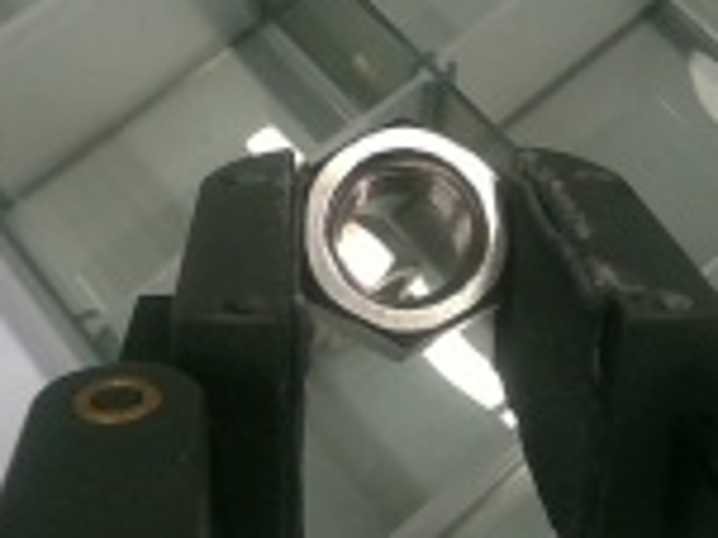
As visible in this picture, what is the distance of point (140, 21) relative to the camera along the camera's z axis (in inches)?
6.96

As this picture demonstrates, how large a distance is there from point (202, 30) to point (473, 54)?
0.194ft

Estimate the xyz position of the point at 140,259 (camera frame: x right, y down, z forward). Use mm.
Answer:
(-40, -2, 186)

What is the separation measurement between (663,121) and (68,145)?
0.110 metres

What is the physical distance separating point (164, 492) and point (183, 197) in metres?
0.131

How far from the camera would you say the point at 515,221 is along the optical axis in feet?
0.311

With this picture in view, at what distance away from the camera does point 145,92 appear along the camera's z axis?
19.3cm

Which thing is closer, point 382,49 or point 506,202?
point 506,202

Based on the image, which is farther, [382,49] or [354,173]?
[382,49]

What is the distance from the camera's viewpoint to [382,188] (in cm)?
9.8

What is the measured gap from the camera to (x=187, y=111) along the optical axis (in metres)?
0.197

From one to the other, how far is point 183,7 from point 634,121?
8.5 centimetres

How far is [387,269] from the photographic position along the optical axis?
97 millimetres

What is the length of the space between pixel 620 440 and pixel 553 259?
0.053 feet

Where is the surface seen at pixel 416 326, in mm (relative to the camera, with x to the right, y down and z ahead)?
(5, 5, 93)

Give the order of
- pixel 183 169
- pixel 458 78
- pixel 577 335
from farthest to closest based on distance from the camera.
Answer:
pixel 183 169 → pixel 458 78 → pixel 577 335

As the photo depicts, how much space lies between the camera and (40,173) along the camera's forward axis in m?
0.189

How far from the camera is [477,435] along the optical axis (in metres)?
0.174

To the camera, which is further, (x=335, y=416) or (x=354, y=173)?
(x=335, y=416)

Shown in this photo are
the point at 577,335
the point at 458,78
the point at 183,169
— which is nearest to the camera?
the point at 577,335

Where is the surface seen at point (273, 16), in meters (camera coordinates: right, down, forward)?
(-0.017, -0.049, 0.200)

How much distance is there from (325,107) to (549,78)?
1.64 inches

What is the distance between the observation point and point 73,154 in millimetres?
192
